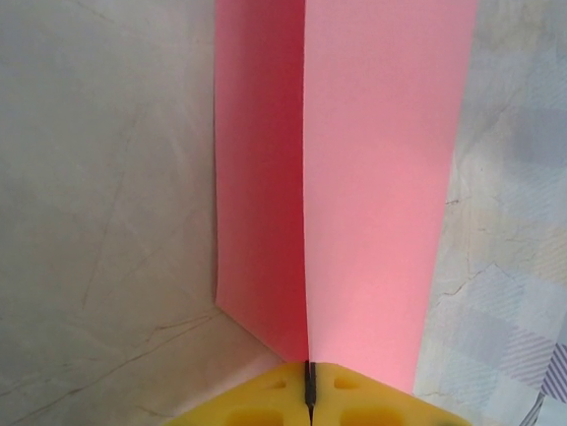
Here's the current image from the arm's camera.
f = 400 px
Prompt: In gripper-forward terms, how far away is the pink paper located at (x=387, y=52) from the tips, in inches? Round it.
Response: 2 inches.

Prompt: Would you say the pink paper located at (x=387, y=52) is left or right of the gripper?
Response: I'd say right.

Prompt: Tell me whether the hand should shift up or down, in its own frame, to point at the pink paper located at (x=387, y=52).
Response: Go up.

